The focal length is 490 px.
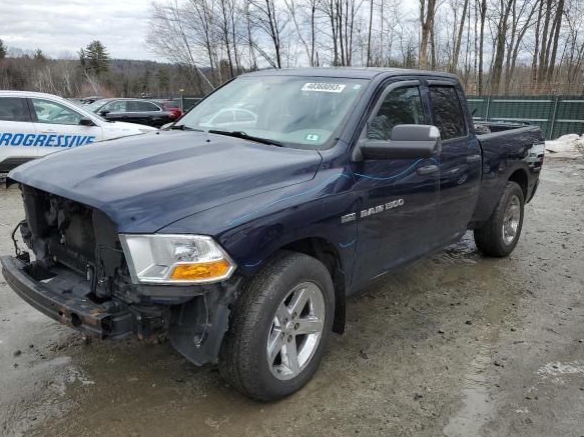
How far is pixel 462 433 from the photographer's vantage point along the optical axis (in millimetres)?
2697

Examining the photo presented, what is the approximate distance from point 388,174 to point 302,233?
3.06 ft

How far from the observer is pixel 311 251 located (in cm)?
303

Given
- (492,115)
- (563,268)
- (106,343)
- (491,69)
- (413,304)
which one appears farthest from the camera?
(491,69)

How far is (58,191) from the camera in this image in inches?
102

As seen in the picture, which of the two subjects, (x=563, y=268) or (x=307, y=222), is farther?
(x=563, y=268)

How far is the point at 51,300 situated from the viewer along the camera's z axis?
2.54 m

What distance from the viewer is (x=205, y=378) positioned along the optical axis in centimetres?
312

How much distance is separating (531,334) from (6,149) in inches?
348

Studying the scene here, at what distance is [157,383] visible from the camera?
3043 mm

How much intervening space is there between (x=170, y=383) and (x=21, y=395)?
0.87 m

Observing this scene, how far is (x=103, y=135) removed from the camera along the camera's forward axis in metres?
9.53

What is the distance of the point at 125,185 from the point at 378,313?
8.09 ft

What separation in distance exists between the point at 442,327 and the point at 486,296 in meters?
0.88

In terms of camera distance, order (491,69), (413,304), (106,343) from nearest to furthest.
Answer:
1. (106,343)
2. (413,304)
3. (491,69)

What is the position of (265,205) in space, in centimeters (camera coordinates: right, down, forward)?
(-14, -7, 257)

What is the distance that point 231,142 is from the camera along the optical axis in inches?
129

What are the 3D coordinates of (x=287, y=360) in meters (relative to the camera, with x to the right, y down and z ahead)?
(-0.02, 0.83, 2.89)

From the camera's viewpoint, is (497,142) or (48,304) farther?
(497,142)

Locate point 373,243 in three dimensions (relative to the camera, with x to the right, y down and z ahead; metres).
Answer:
(0.55, 0.17, 3.34)

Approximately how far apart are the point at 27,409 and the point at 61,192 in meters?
1.28

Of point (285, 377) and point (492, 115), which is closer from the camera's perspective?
point (285, 377)

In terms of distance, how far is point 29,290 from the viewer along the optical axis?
2707mm
